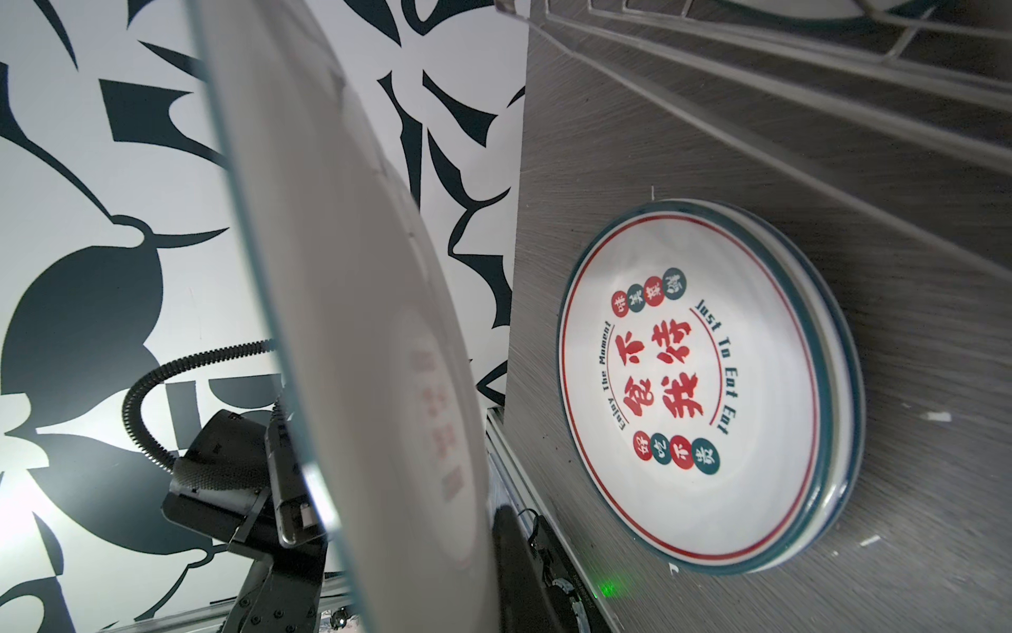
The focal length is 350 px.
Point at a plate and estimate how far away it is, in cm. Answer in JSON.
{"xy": [697, 372], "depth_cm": 19.9}
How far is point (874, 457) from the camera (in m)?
0.147
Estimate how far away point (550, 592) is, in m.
0.359
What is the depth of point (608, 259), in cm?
25.5
